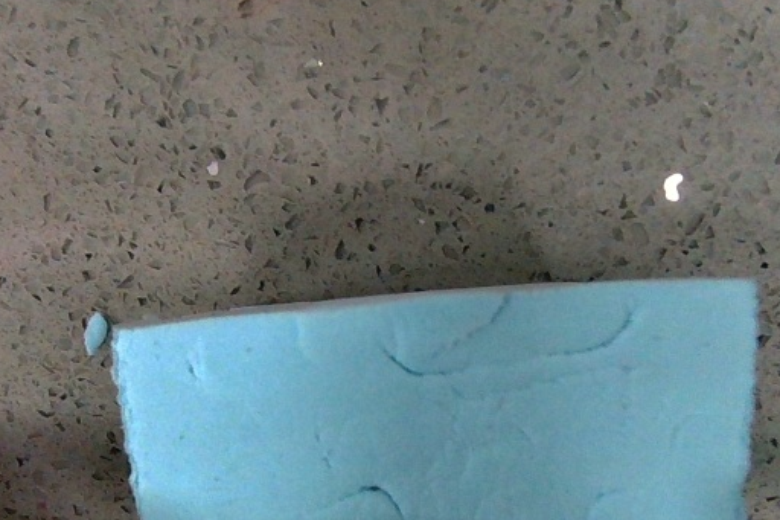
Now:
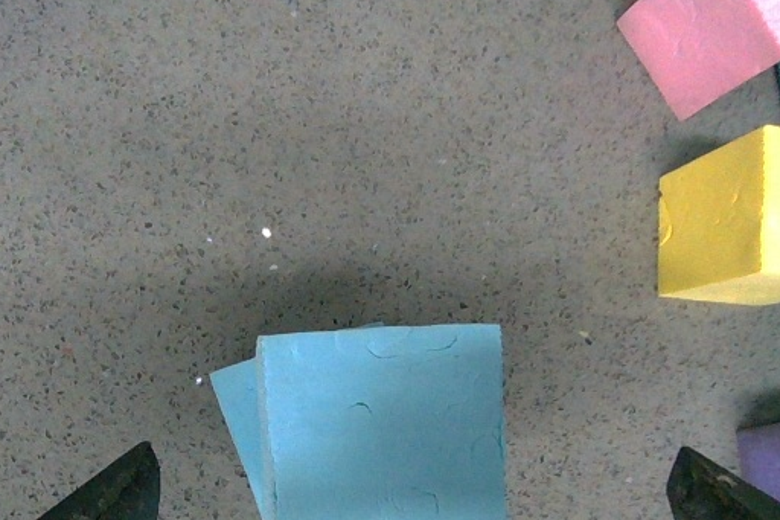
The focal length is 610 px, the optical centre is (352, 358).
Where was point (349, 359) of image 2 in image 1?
moved
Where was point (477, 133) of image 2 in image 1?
out of view
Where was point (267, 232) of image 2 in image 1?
out of view
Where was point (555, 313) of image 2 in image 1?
out of view
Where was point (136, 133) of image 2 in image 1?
out of view
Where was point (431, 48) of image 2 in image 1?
out of view
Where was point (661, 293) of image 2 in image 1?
out of view
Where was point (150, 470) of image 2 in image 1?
on the gripper
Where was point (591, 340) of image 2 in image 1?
out of view
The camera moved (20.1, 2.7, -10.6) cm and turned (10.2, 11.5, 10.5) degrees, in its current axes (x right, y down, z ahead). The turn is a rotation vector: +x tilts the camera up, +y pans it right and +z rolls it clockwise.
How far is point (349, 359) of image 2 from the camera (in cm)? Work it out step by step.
In image 1: it moved, so can't triangulate
Estimated depth ≈ 14.4 cm
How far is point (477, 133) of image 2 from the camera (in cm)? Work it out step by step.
In image 1: out of view, so can't triangulate
Estimated depth ≈ 28.3 cm
